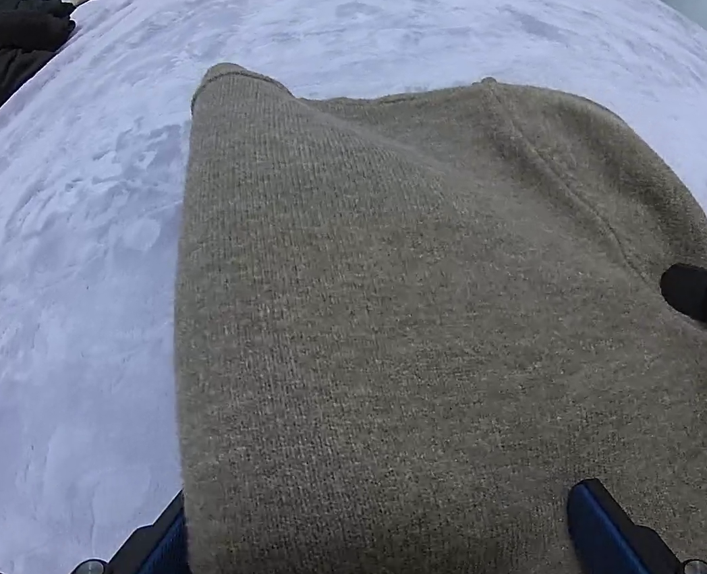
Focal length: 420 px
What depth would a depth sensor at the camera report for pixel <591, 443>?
9.5 cm, roughly.
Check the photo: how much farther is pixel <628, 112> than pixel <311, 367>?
My estimate is 13.4 cm.
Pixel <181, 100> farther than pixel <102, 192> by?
About 4.3 cm.
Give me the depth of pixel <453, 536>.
About 7.9 cm.
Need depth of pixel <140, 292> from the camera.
16.8 cm or so.
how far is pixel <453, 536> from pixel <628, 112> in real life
I get 29.4 cm.
